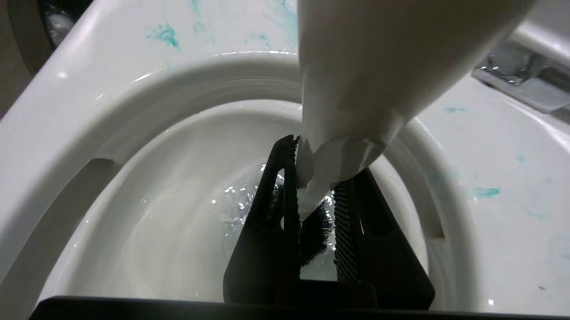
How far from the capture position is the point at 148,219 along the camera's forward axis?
0.954 feet

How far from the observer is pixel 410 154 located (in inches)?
8.30

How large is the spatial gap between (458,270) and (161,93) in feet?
0.786

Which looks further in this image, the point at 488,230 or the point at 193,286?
the point at 193,286

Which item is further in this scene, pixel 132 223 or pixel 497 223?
pixel 132 223

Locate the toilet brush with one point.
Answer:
(352, 88)

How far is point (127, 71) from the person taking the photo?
196 millimetres

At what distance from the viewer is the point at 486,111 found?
0.194 m

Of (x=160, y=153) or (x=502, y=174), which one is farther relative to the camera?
(x=160, y=153)

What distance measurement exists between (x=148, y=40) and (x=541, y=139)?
0.278 meters

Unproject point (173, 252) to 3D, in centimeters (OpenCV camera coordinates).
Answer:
(-12.3, 10.2, 31.2)

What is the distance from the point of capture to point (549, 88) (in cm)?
17.9

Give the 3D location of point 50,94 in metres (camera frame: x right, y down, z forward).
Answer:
(-0.159, -0.043, 0.191)

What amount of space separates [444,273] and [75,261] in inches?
11.50

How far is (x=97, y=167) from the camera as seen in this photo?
22.2cm

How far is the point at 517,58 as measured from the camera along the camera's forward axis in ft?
0.574

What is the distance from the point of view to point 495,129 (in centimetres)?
19.3

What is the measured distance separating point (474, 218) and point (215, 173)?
242mm
